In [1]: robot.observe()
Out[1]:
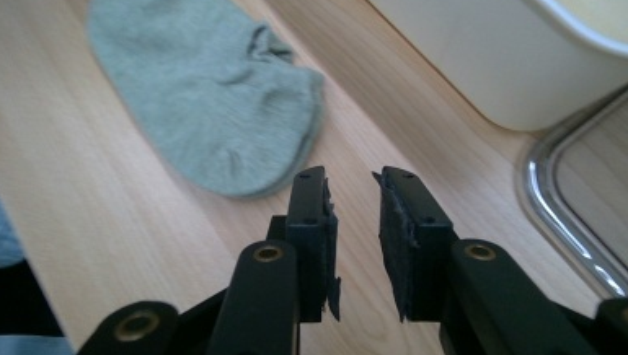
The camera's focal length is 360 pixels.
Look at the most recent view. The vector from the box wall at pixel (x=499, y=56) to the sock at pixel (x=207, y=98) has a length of 13.3 cm.
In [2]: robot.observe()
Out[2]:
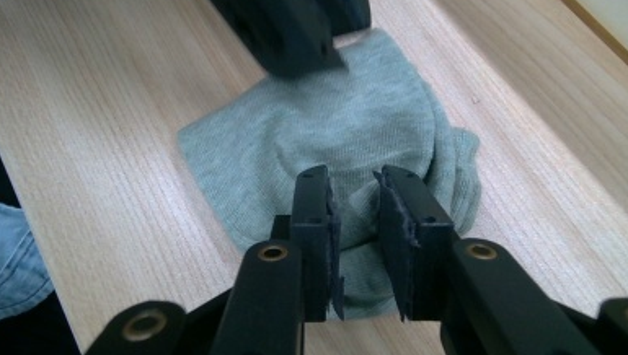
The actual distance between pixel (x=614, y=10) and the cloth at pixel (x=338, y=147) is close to 11.9 cm.
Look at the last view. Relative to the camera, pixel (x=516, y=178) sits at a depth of 12.3 cm.
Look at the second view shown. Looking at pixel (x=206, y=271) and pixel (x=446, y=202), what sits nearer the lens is pixel (x=446, y=202).
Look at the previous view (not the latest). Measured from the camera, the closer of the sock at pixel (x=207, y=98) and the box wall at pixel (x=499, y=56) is the box wall.
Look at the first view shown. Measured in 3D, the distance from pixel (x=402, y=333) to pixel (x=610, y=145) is 13.2 cm.
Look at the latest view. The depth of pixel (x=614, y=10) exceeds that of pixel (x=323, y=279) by 5.4 cm.
